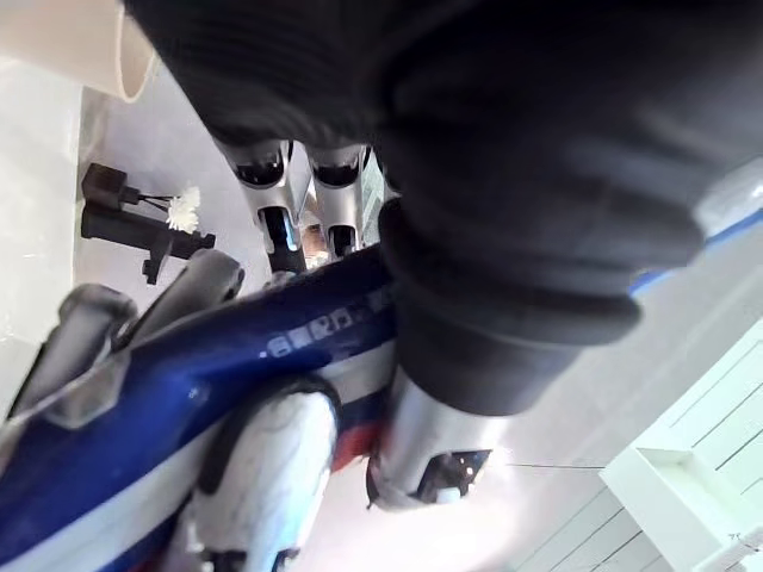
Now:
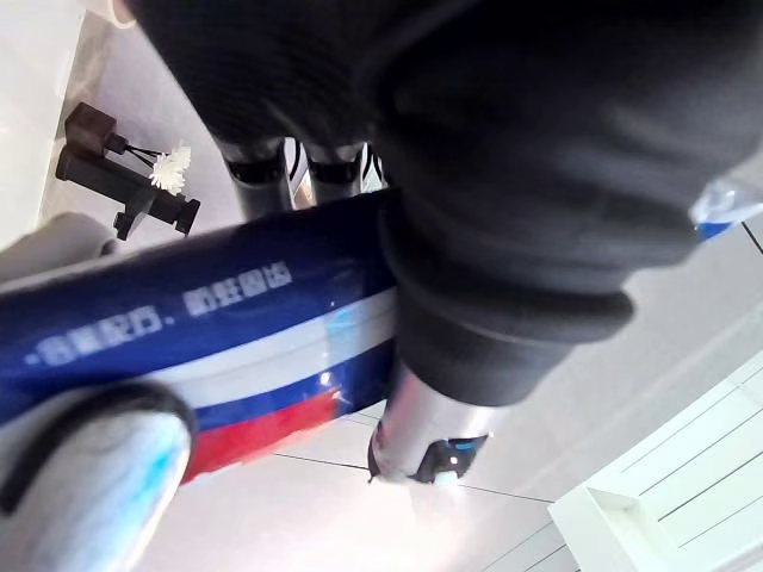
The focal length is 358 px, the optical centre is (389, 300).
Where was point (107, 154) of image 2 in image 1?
[124, 206]
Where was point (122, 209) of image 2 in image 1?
[147, 256]
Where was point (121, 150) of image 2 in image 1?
[135, 201]
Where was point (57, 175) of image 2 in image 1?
[83, 235]
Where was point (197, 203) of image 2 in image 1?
[212, 237]
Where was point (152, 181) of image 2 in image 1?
[169, 225]
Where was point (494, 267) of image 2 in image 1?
on the gripper
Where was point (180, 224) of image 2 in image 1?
hidden
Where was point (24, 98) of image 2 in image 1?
[40, 170]
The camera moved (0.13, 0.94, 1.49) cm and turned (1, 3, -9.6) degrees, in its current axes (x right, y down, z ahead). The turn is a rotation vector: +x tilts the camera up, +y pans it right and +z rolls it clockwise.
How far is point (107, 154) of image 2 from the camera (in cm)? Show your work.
In image 1: (124, 206)
Lens distortion: small
With the camera's turn undone = (124, 206) rotated by (-1, -3, 9.6) degrees = (115, 163)
Disparity in y = 163 - 154 = 9 px, too small to triangulate
Depth: about 49.3 cm
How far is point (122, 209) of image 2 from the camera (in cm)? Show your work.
In image 1: (147, 256)
Lens distortion: small
With the camera's turn undone = (147, 256) rotated by (-1, -3, 9.6) degrees = (130, 218)
Disparity in y = 218 - 209 = 9 px, too small to triangulate
Depth: about 58.1 cm
